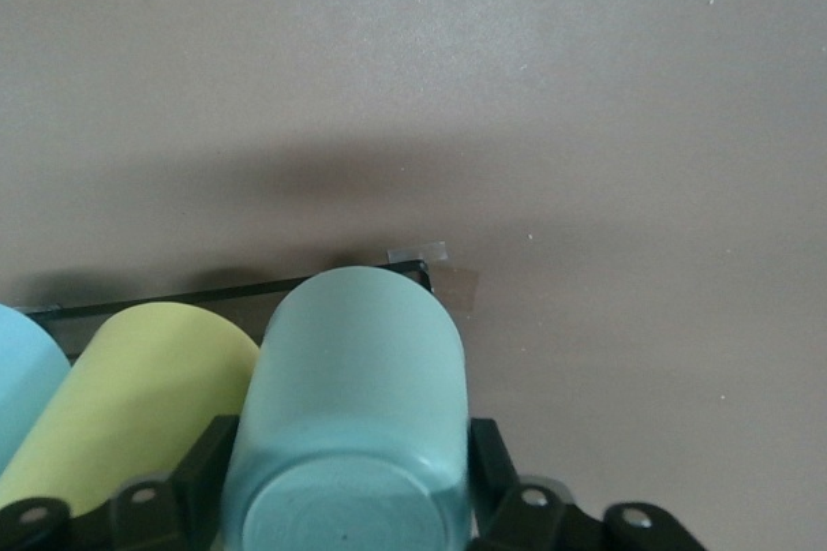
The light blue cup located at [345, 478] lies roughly 48 mm from the fingertips.
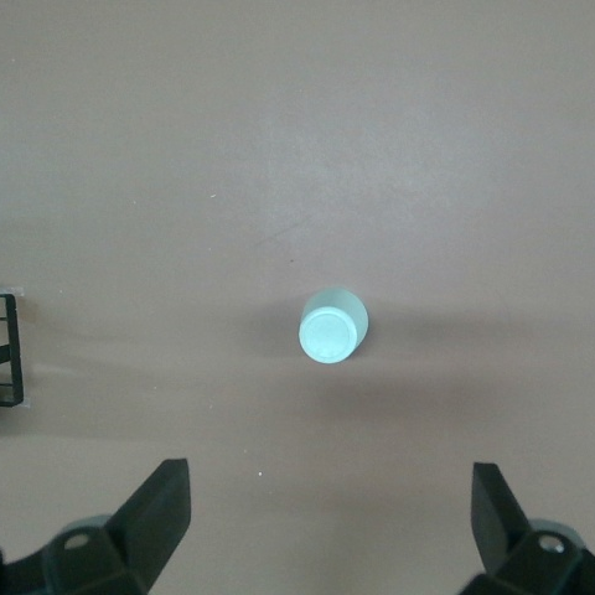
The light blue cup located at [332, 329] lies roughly 297 mm from the fingertips.
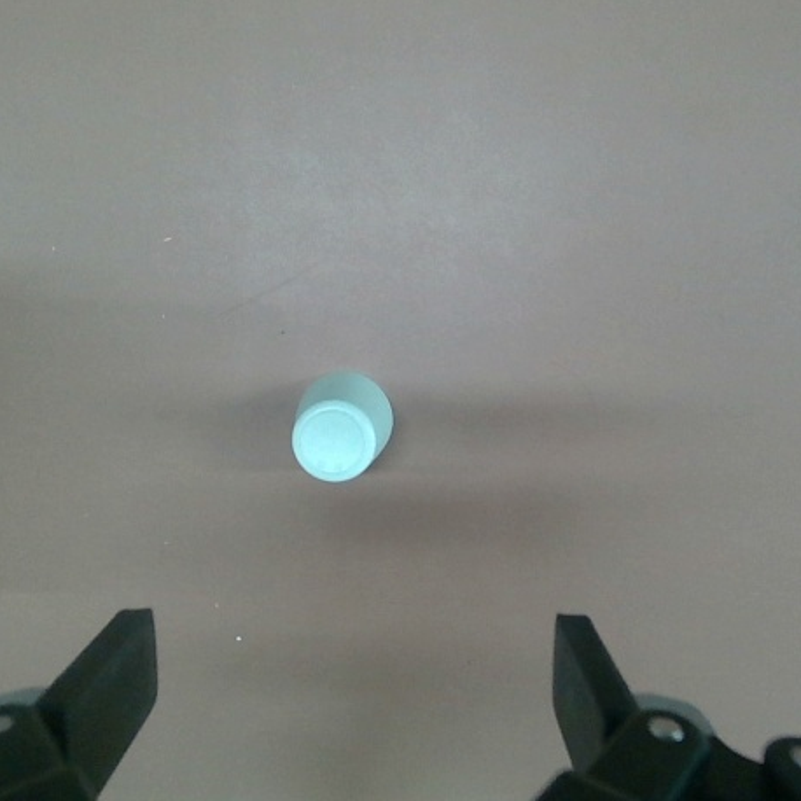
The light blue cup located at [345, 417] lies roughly 286 mm from the fingertips.
